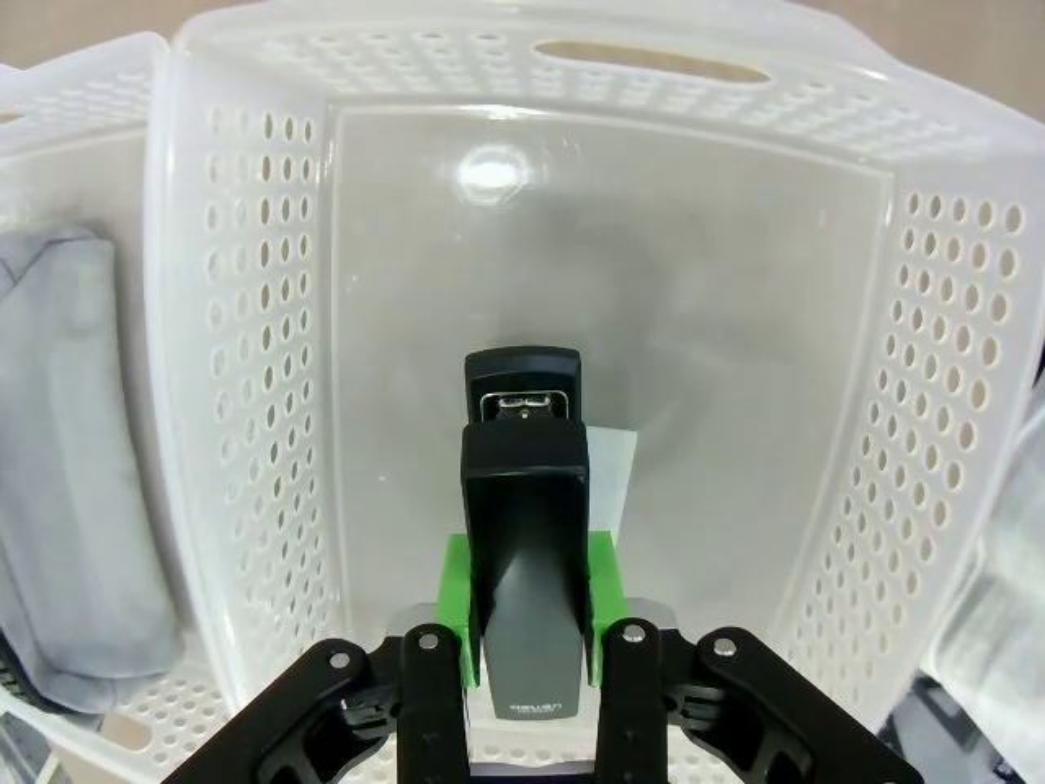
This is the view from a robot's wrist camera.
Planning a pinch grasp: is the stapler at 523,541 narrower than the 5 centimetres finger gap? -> Yep.
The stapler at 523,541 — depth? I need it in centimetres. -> 12.1
